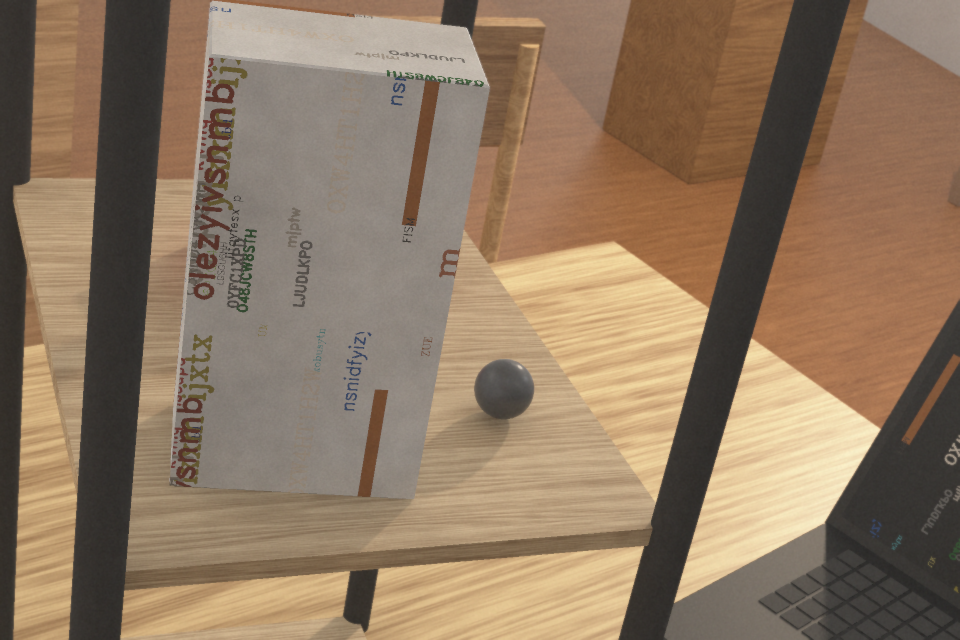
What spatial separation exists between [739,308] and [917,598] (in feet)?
2.108

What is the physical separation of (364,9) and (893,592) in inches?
147.52

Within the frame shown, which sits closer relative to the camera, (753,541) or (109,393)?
(109,393)

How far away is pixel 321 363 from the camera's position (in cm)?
57.6

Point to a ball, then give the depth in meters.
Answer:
(504,389), 0.659 meters

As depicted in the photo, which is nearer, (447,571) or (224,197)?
(224,197)

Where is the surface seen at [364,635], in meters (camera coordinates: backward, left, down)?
(-1.009, 0.074, 0.201)

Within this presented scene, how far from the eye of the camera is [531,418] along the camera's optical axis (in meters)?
0.680

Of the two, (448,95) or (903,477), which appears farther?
(903,477)

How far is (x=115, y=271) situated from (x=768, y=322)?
2946mm

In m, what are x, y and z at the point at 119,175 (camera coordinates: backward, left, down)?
(-0.463, 0.105, -0.042)

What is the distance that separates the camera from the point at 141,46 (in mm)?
444

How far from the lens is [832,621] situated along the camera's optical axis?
1097mm

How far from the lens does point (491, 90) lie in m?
2.105

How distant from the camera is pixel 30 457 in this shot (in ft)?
3.695

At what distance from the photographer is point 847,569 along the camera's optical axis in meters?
1.154

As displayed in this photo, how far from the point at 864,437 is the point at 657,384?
0.594ft

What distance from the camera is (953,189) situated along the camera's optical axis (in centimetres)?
409.0
